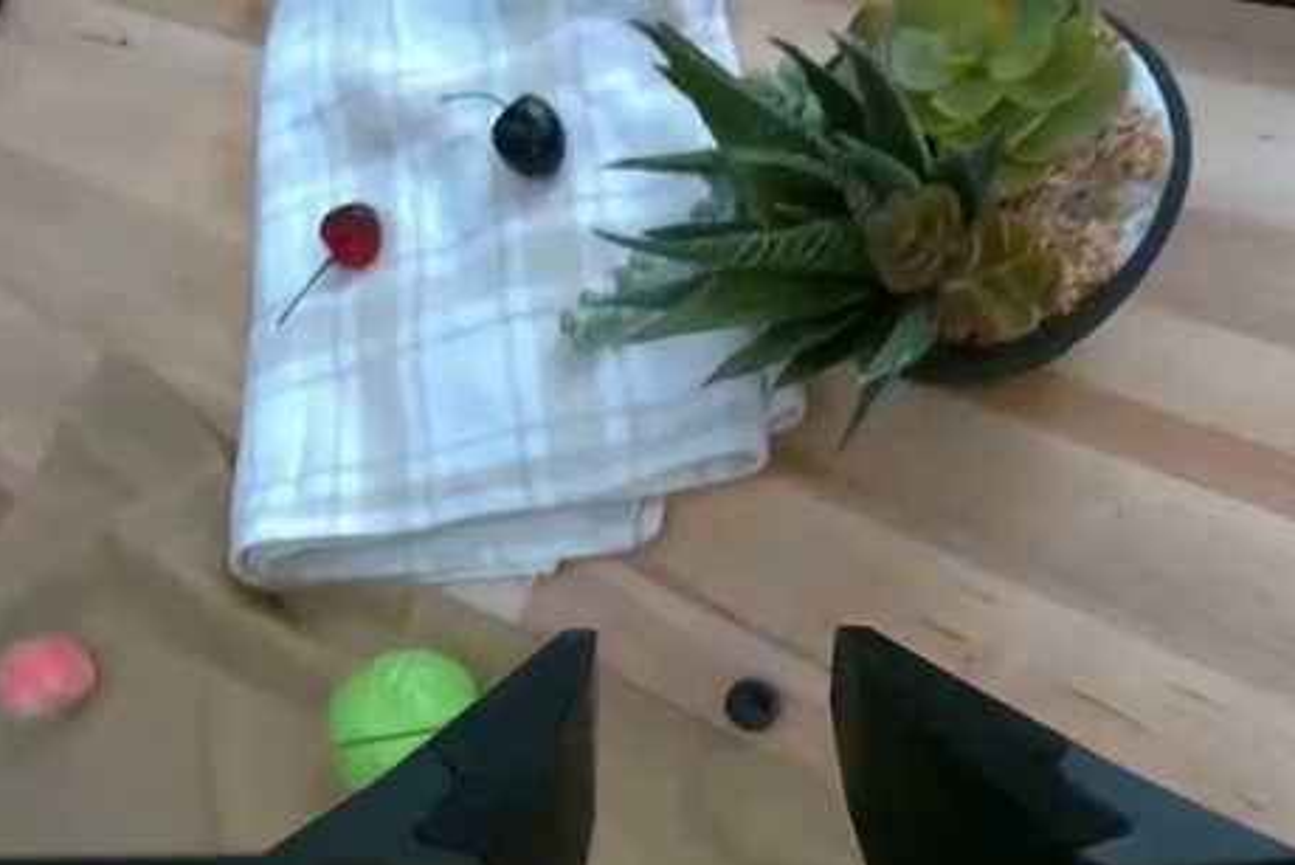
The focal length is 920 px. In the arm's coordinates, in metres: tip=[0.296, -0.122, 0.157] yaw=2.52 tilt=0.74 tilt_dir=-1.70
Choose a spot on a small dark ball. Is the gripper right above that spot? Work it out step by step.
Small dark ball: pixel (755, 708)
Going straight down, the gripper lands at: (907, 724)
Error right in the image ≈ -0.043 m
Error up in the image ≈ 0.005 m
Image right, in the arm's axes = (cos(yaw), sin(yaw)) = (cos(2.52), sin(2.52)) = (-0.813, 0.582)
Image up, in the arm's axes = (-sin(yaw), cos(yaw)) = (-0.582, -0.813)
Move = error right · image right + error up · image up = -0.043 · (-0.813, 0.582) + 0.005 · (-0.582, -0.813) = (0.032, -0.029) m
Target = tip + move = (0.296, -0.122) + (0.032, -0.029) = (0.328, -0.151) m
Length of the move = √(0.032² + (-0.029)²) = 0.043 m
Lined up (within 0.02 m)? 0.043 ≥ 0.02, so no
